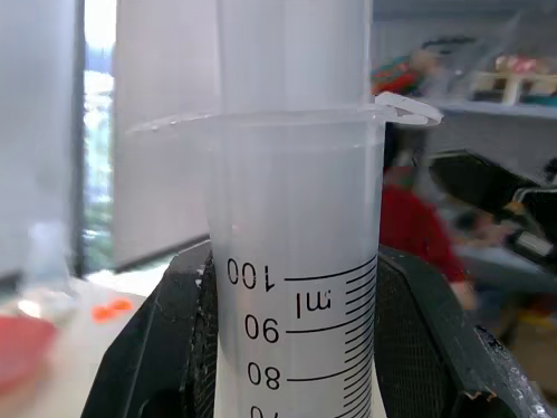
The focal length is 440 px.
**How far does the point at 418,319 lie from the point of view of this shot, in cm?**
6.8

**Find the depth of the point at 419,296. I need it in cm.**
7.2

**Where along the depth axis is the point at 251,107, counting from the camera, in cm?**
7.8

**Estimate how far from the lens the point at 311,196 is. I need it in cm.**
7.5

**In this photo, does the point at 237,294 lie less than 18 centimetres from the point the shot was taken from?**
yep

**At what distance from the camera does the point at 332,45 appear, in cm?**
7.6

